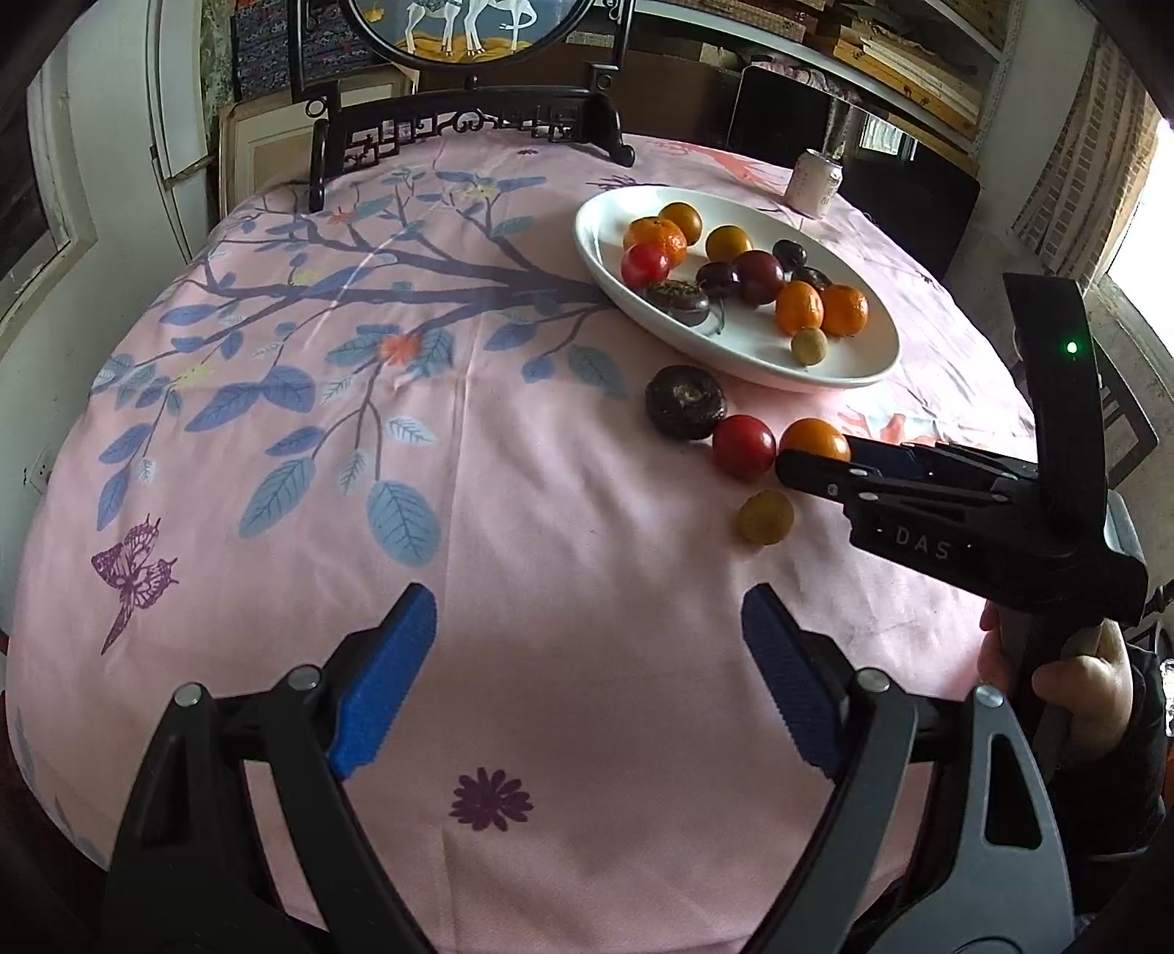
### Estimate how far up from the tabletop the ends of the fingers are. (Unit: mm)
37 mm.

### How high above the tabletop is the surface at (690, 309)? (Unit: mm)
29 mm.

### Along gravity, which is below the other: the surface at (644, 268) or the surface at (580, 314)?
The surface at (580, 314).

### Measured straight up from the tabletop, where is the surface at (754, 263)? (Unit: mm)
39 mm.

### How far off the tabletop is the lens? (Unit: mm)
163 mm.

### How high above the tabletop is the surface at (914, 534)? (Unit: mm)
73 mm.

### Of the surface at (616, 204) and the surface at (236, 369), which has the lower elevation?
The surface at (236, 369).

